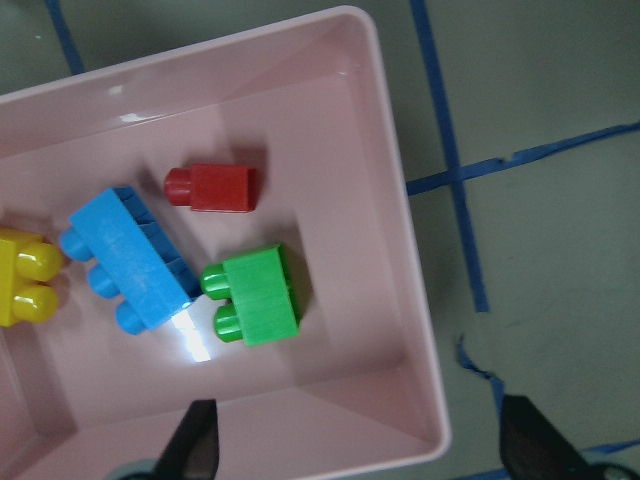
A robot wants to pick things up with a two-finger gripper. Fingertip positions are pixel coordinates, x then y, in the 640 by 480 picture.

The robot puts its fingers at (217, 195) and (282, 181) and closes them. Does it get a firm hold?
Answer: No

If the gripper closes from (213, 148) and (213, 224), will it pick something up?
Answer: Yes

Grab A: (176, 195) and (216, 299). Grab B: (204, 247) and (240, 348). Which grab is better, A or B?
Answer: B

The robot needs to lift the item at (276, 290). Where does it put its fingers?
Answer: [[206, 333], [314, 298]]

